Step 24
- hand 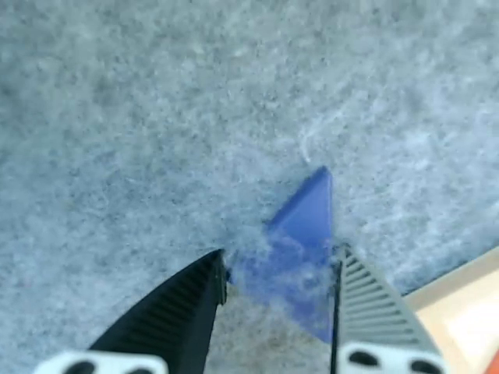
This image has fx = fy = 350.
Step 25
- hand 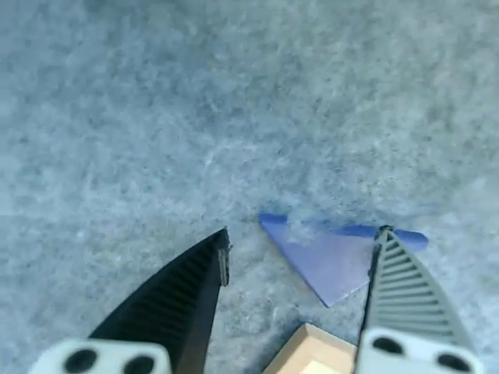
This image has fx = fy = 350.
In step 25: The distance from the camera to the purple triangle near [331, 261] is 142mm.
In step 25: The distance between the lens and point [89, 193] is 130mm.
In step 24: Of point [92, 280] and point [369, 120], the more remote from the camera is point [92, 280].
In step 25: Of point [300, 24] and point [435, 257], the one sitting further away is point [435, 257].
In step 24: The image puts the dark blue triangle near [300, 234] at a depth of 105mm.
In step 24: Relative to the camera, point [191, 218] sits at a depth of 107mm.
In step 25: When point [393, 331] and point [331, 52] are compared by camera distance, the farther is point [331, 52].
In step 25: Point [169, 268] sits 104mm from the camera.
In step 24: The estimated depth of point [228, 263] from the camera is 112mm.
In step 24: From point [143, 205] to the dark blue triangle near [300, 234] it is 48mm.
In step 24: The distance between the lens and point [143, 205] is 105mm.
